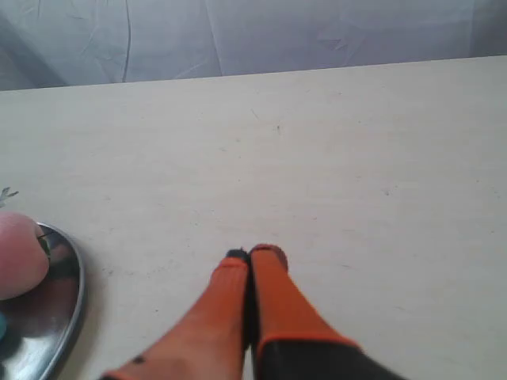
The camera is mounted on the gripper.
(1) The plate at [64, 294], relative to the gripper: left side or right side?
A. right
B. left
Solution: B
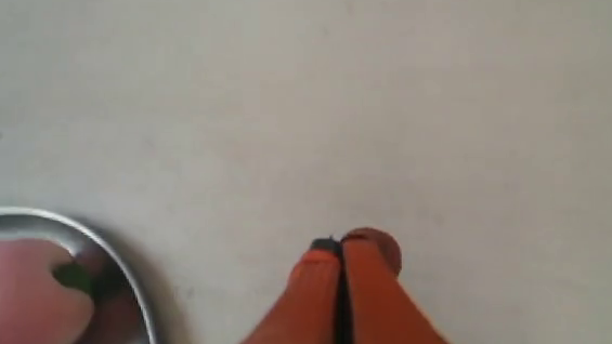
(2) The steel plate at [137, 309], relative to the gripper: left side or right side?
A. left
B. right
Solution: A
